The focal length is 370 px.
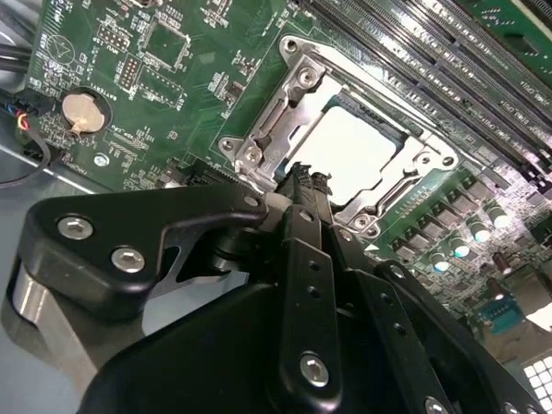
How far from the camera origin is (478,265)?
0.218 meters

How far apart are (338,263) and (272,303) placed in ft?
0.110

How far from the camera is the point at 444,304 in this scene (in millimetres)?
238

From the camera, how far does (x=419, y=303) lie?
4.16 inches

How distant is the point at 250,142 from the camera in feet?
0.579

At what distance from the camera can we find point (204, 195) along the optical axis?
102mm

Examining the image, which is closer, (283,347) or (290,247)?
(283,347)

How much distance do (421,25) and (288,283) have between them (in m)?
0.122

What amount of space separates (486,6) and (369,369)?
4.93 inches

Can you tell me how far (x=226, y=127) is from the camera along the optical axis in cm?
17.9

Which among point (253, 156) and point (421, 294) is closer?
point (421, 294)

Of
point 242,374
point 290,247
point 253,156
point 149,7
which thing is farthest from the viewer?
point 253,156

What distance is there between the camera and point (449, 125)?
0.553 feet

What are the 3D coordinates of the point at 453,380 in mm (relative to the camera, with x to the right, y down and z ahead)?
(44, 43, 90)

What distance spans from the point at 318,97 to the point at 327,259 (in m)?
0.087

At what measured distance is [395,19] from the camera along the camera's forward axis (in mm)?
144

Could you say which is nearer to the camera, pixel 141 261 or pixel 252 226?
pixel 141 261

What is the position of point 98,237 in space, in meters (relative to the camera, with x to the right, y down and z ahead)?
(-0.034, 0.006, 0.071)

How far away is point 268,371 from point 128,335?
0.089 feet

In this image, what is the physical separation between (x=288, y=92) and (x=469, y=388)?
12.8 centimetres

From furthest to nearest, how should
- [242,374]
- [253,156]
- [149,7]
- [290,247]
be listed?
[253,156] → [149,7] → [290,247] → [242,374]

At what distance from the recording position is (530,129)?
0.543 ft

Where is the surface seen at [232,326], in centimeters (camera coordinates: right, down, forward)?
(-0.9, 2.4, 7.2)
